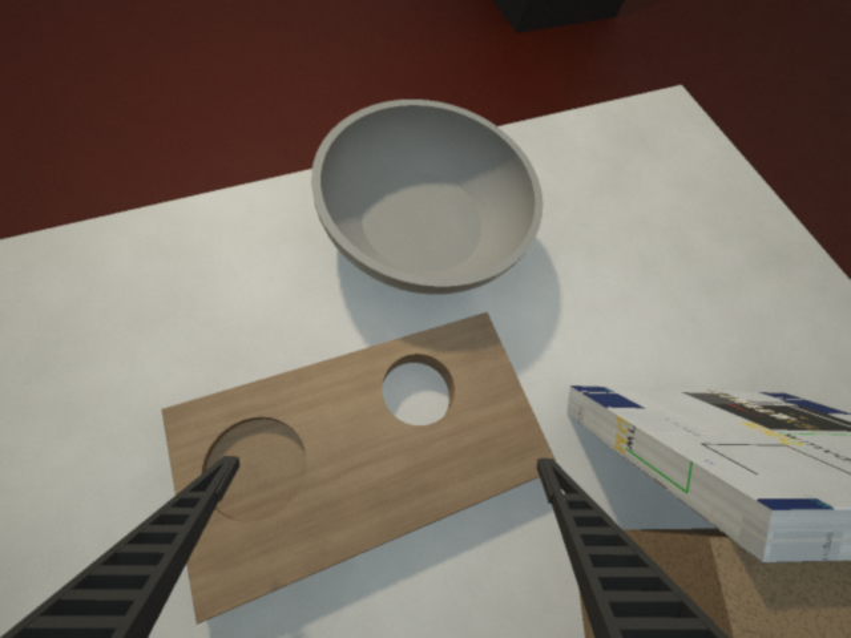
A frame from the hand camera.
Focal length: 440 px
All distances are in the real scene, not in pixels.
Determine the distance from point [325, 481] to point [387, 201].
roughly 0.155 metres

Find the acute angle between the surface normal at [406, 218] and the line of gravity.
roughly 0 degrees

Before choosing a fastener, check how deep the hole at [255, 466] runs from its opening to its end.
roughly 0.005 metres

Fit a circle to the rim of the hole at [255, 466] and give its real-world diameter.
roughly 0.041 metres

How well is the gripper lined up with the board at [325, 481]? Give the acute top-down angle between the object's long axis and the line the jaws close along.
roughly 21 degrees

